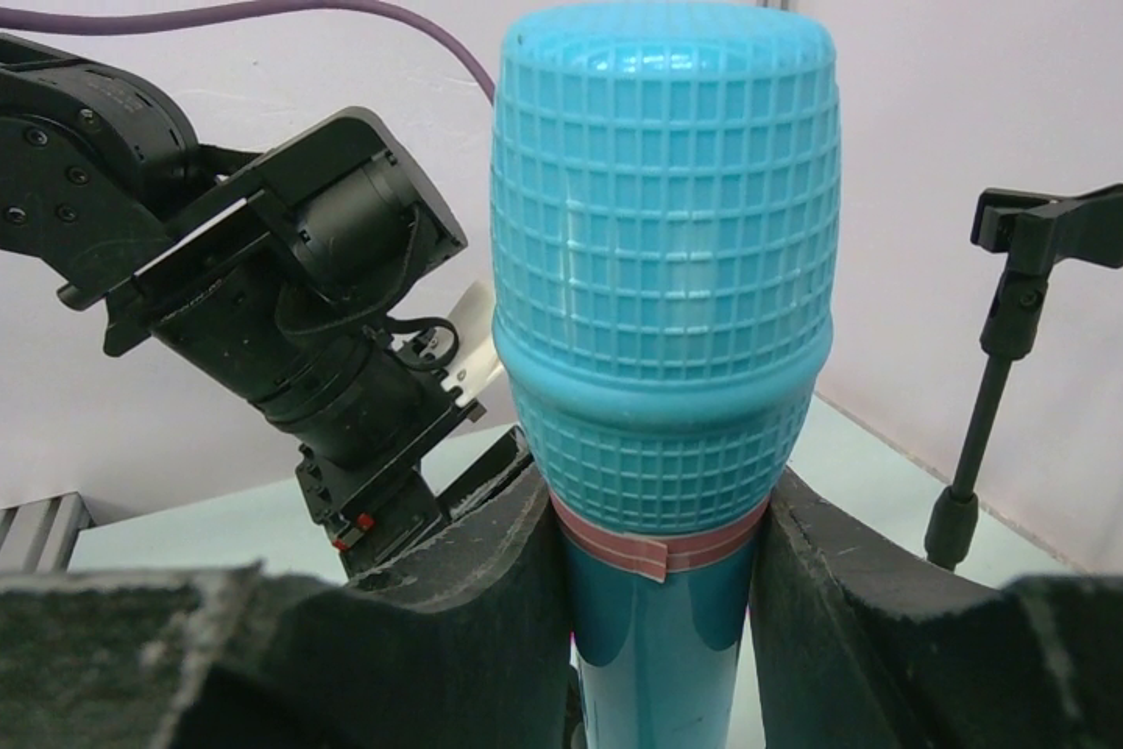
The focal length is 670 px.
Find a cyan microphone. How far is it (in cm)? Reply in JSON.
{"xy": [668, 144], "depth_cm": 5.8}
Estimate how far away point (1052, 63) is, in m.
0.49
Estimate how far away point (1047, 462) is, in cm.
56.4
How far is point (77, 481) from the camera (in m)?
0.59
